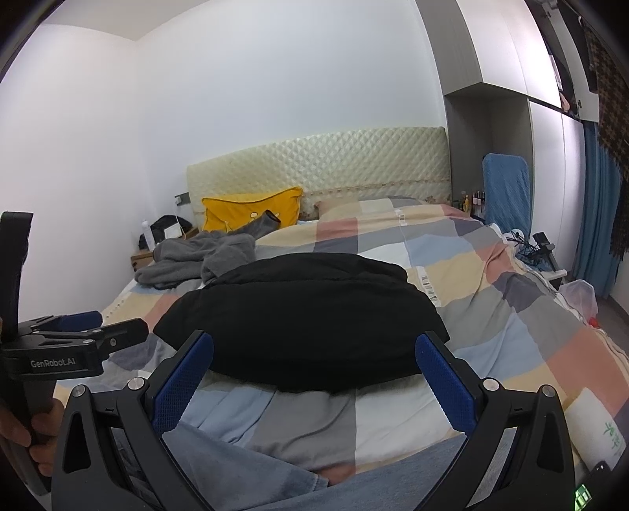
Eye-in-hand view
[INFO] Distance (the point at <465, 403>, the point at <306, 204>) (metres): 1.44
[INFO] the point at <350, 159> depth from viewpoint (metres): 1.33
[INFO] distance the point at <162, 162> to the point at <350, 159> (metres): 1.41
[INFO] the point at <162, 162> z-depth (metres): 1.49
